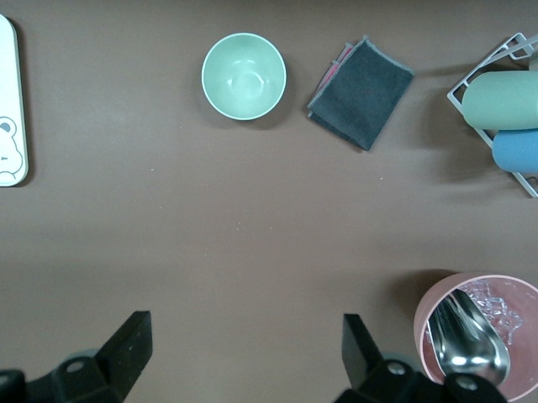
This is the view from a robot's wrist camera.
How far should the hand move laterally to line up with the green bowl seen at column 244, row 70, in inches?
The lateral move that lines the hand up with the green bowl seen at column 244, row 70 is 1.1 in to the left.
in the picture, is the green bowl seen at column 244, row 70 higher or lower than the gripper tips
In the picture, the green bowl seen at column 244, row 70 appears higher than the gripper tips.
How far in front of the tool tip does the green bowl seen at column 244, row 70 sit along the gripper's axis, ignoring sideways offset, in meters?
In the pointing direction, the distance still to close between the jaws and the green bowl seen at column 244, row 70 is 0.363 m.
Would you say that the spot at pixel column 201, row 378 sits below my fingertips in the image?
Yes.
